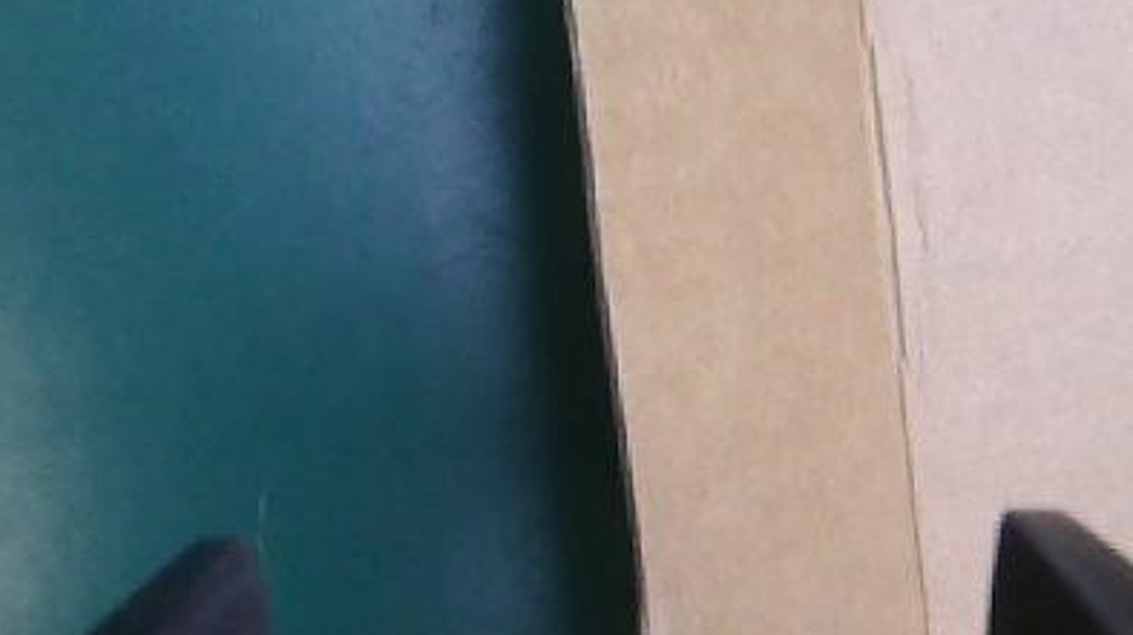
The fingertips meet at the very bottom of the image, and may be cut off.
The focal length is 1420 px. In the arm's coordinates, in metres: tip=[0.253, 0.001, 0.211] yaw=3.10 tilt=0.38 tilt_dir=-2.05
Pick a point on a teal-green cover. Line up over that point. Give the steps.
Teal-green cover: pixel (145, 168)
Going straight down, the gripper lands at: (497, 410)
Gap right in the image ≈ -0.062 m
Gap up in the image ≈ 0.046 m
Image right, in the arm's axes = (cos(yaw), sin(yaw)) = (cos(3.10), sin(3.10)) = (-0.999, 0.042)
Image up, in the arm's axes = (-sin(yaw), cos(yaw)) = (-0.042, -0.999)
Move = gap right × image right + gap up × image up = -0.062 × (-0.999, 0.042) + 0.046 × (-0.042, -0.999) = (0.060, -0.049) m
Goal = tip + move = (0.253, 0.001) + (0.060, -0.049) = (0.313, -0.048) m
Distance to move = √(0.060² + (-0.049)²) = 0.077 m
Lined up to begin with (within 0.02 m)? 0.077 ≥ 0.02, so no
